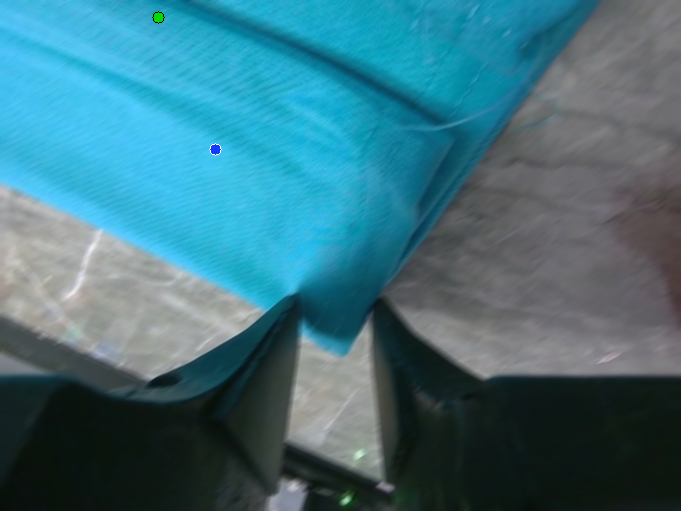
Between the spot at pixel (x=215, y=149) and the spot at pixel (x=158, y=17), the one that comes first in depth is the spot at pixel (x=158, y=17).
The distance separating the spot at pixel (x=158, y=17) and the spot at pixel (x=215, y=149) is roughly 35 millimeters.
